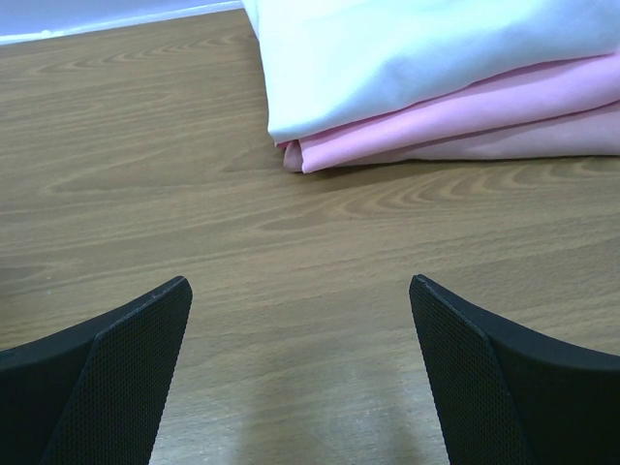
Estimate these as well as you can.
Prompt: What's the z-distance of point (60, 77) from the camera? No need to be exact.
Response: about 37 centimetres

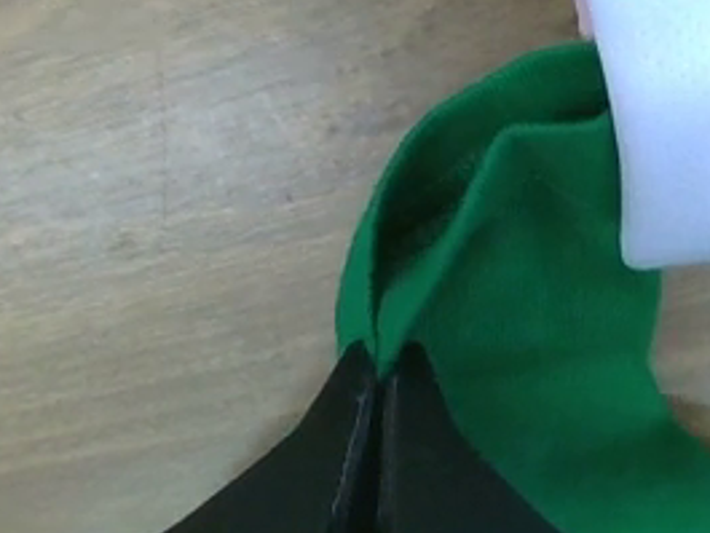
Prompt: What's the z-distance of point (700, 389) from the camera? No need to be exact.
Response: about 18 centimetres

